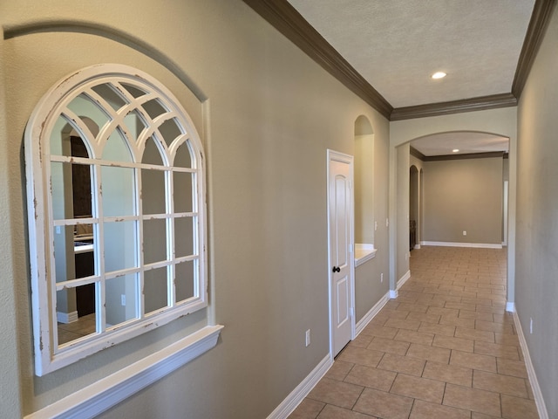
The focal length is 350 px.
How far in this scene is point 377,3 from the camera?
2.30 meters

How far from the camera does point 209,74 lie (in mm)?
1753

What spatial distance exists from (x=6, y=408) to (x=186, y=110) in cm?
124

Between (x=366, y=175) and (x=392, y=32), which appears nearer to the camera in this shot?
(x=392, y=32)

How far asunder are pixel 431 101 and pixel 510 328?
2978 millimetres

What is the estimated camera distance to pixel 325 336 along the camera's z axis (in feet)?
10.3

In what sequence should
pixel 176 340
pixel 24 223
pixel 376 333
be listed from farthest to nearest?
1. pixel 376 333
2. pixel 176 340
3. pixel 24 223

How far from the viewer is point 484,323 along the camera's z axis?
4289 millimetres

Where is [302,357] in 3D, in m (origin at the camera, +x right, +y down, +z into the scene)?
(0.18, 1.14, 2.72)

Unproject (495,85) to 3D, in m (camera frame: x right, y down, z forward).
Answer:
(2.52, -1.43, 4.11)

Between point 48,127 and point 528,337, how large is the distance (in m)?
3.91

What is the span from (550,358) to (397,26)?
2447mm

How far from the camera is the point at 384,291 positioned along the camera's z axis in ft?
16.8

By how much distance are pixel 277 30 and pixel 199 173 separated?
1272 mm

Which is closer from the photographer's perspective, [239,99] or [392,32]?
[239,99]

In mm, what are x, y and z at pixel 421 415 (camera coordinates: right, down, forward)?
(1019, 1468, 2527)

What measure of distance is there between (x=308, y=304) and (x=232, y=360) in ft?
3.24

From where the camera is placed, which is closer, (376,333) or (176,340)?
(176,340)

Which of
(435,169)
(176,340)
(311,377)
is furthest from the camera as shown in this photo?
(435,169)

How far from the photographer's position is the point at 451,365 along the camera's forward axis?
3254mm

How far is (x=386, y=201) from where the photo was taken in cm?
516

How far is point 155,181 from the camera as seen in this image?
165 cm

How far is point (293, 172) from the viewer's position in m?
2.55
